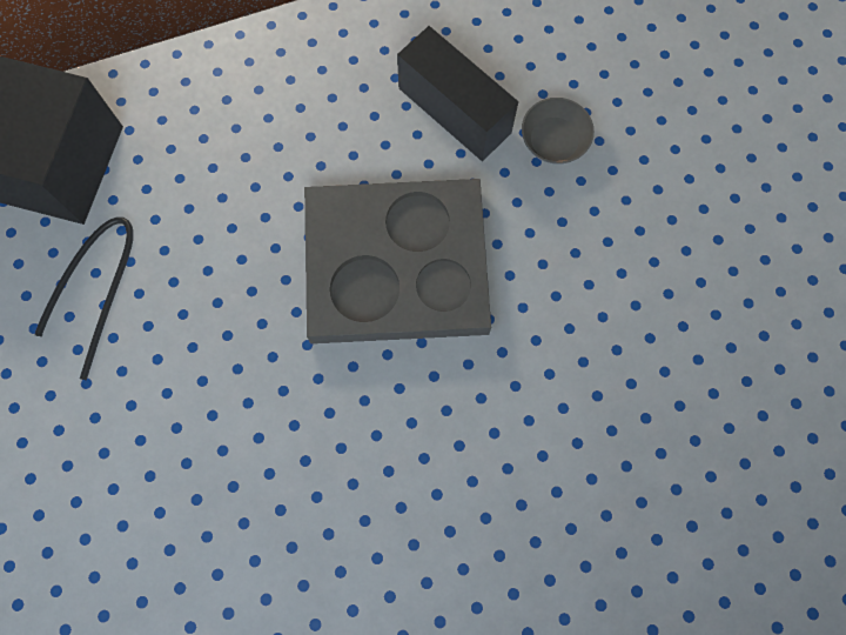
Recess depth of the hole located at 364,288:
1.0 cm
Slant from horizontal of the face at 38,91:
0°
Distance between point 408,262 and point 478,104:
13.6 cm
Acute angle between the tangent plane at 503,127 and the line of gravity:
0°
